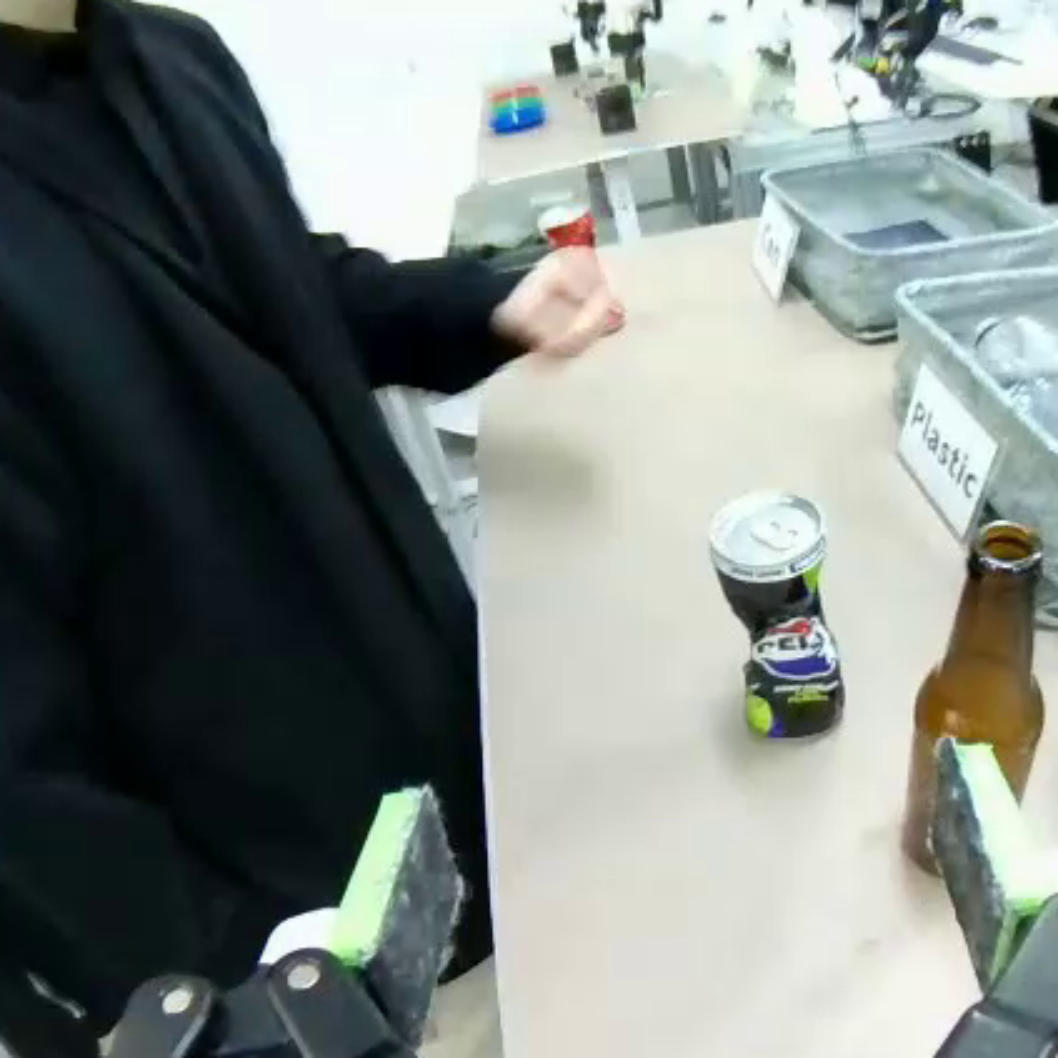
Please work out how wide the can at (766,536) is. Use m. 0.051
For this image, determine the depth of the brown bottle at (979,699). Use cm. 32.4
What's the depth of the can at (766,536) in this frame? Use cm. 41.2
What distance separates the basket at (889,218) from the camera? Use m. 0.973
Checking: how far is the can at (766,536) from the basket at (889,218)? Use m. 0.711
